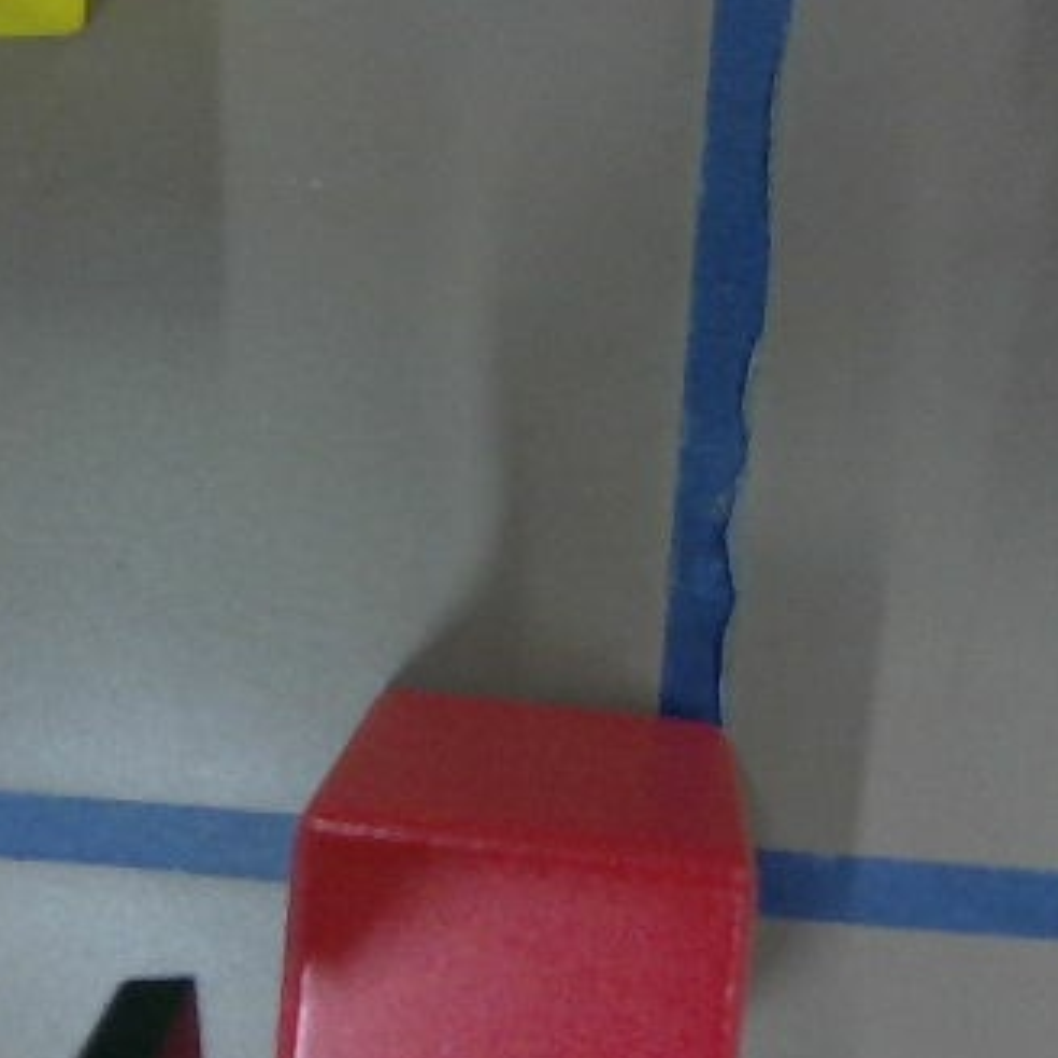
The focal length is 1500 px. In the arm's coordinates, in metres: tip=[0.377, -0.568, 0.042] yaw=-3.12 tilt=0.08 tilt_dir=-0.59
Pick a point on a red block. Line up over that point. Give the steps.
Red block: at (517, 930)
Where the gripper would land: (645, 1001)
Offset right in the picture ≈ -0.013 m
Offset up in the picture ≈ 0.008 m
Picture right, in the arm's axes = (cos(yaw), sin(yaw)) = (cos(-3.12), sin(-3.12)) = (-1.000, -0.022)
Picture up, in the arm's axes = (-sin(yaw), cos(yaw)) = (0.022, -1.000)
Move = offset right · picture right + offset up · picture up = -0.013 · (-1.000, -0.022) + 0.008 · (0.022, -1.000) = (0.013, -0.008) m
New position = tip + move = (0.377, -0.568) + (0.013, -0.008) = (0.390, -0.576) m
Distance to move = √(0.013² + (-0.008)²) = 0.015 m
Lined up before the move (within 0.02 m)? 0.015 < 0.02, so yes
